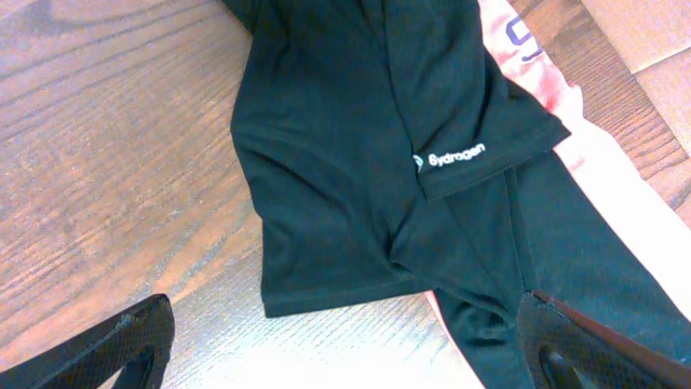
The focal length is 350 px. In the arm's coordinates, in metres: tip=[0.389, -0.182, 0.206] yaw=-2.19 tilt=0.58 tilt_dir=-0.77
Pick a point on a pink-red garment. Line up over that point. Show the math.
Pink-red garment: at (653, 232)
Going straight down, the gripper lands at: (318, 268)
Error right in the picture ≈ 0.320 m
Error up in the picture ≈ 0.034 m
Picture right, in the arm's axes = (cos(yaw), sin(yaw)) = (cos(-2.19), sin(-2.19)) = (-0.580, -0.814)
Picture up, in the arm's axes = (-sin(yaw), cos(yaw)) = (0.814, -0.580)
Move = error right × picture right + error up × picture up = 0.320 × (-0.580, -0.814) + 0.034 × (0.814, -0.580) = (-0.158, -0.280) m
Goal = tip + move = (0.389, -0.182) + (-0.158, -0.280) = (0.231, -0.462) m
Length of the move = √((-0.158)² + (-0.280)²) = 0.322 m
Already lined up (within 0.02 m)? 0.322 ≥ 0.02, so no
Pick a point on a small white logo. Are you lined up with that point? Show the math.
Small white logo: at (437, 161)
Going straight down, the gripper lands at: (318, 268)
Error right in the picture ≈ 0.099 m
Error up in the picture ≈ 0.092 m
Picture right, in the arm's axes = (cos(yaw), sin(yaw)) = (cos(-2.19), sin(-2.19)) = (-0.580, -0.814)
Picture up, in the arm's axes = (-sin(yaw), cos(yaw)) = (0.814, -0.580)
Move = error right × picture right + error up × picture up = 0.099 × (-0.580, -0.814) + 0.092 × (0.814, -0.580) = (0.017, -0.134) m
Goal = tip + move = (0.389, -0.182) + (0.017, -0.134) = (0.406, -0.316) m
Length of the move = √(0.017² + (-0.134)²) = 0.135 m
Lined up (within 0.02 m)? 0.135 ≥ 0.02, so no
